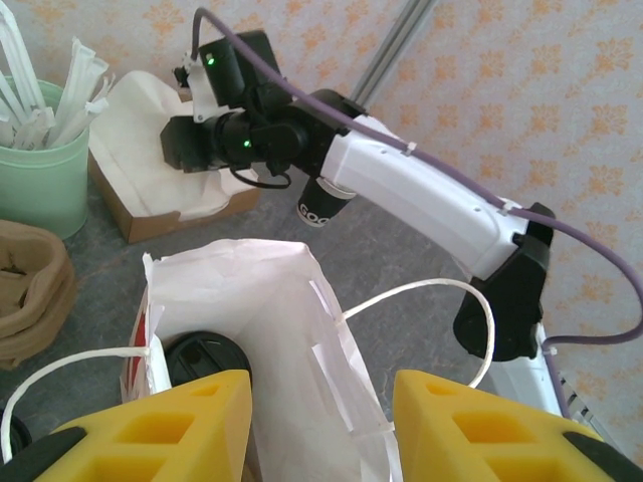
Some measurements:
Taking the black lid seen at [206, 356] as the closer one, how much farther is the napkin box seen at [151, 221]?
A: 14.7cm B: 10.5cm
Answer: A
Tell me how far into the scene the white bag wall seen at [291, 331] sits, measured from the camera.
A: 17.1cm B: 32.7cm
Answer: B
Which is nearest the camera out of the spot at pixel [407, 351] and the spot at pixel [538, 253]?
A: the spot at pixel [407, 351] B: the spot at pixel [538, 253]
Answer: B
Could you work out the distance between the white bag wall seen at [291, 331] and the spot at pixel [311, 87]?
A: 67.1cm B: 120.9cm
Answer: A
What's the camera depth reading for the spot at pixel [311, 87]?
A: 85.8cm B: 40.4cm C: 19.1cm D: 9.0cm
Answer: A
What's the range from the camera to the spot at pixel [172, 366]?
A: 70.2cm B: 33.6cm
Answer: B
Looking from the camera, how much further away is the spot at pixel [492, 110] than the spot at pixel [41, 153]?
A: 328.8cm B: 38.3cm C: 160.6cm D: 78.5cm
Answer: B
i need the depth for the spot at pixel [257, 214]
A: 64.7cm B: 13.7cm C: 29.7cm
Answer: A
